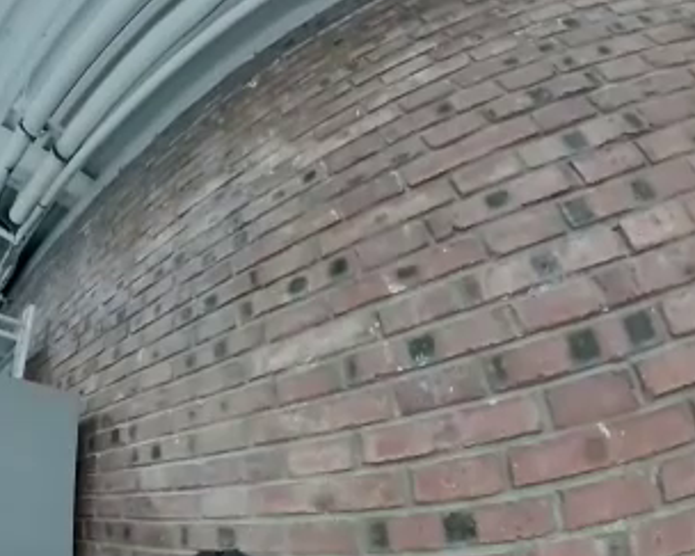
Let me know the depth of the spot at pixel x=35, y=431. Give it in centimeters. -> Close to 49.3cm.
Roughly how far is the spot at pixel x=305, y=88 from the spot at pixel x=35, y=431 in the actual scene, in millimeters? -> About 1079mm.
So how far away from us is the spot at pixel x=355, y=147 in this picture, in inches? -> I'd say 28.5in.
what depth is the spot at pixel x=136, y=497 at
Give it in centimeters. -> Estimated at 52.6cm.
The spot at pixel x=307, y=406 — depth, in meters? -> Close to 0.508m.
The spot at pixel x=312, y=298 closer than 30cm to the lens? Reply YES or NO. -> NO
